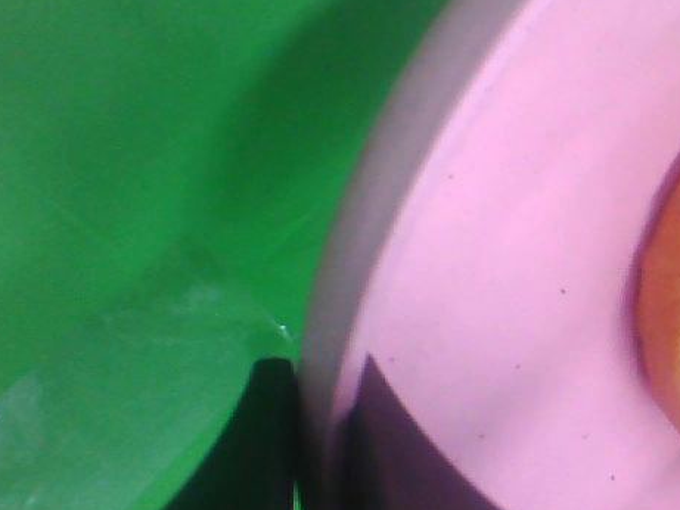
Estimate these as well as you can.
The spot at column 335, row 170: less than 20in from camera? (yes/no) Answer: Yes.
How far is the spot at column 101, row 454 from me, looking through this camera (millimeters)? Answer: 221mm.
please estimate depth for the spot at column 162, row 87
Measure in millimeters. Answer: 195mm.
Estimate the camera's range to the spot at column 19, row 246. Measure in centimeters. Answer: 18.7cm.
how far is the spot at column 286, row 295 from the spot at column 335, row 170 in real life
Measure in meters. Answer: 0.044m.
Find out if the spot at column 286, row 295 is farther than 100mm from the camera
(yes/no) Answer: Yes.
